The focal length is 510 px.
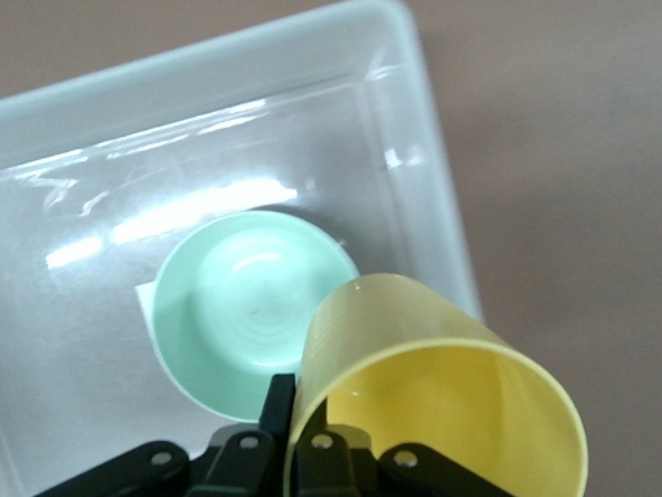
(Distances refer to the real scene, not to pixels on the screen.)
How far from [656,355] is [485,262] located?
0.425 feet

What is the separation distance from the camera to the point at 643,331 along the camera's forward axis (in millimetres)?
326

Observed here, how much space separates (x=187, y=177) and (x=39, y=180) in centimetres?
9.2

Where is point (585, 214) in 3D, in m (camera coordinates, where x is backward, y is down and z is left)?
(-0.316, -0.022, -0.160)

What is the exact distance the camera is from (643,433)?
0.335m

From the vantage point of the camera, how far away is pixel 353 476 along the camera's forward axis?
0.105 m

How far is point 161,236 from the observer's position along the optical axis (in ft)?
1.033

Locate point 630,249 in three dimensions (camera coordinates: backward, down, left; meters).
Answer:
(-0.319, 0.000, -0.190)

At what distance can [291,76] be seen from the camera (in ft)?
0.925

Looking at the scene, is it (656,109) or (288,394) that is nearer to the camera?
(288,394)

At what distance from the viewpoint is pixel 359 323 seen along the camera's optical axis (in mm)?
143

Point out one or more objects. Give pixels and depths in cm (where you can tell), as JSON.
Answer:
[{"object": "cup", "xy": [454, 423], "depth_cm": 18.2}, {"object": "bowl", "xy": [246, 306], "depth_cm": 32.2}, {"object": "clear box", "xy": [169, 57]}]

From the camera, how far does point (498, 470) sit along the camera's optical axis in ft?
0.523

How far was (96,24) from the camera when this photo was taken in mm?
299

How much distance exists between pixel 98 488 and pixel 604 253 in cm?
31.3

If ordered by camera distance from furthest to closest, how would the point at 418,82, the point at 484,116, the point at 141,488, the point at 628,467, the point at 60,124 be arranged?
the point at 628,467 > the point at 484,116 > the point at 60,124 > the point at 418,82 > the point at 141,488

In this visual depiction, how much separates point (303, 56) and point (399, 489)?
212 millimetres

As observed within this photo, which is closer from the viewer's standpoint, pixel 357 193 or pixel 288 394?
pixel 288 394
